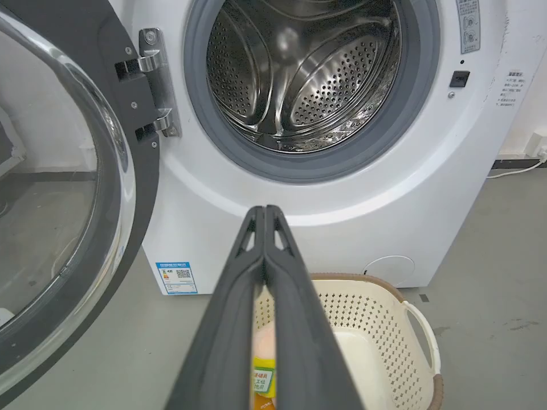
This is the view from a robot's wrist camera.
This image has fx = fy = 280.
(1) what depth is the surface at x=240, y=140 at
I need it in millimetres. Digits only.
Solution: 438
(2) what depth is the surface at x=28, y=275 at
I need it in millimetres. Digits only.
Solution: 275
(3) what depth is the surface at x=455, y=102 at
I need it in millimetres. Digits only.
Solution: 392
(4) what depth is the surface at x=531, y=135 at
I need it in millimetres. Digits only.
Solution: 994
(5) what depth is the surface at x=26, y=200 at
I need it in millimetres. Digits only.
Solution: 254
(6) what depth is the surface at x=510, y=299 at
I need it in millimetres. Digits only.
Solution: 643
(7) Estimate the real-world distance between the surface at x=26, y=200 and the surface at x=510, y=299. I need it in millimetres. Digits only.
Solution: 915
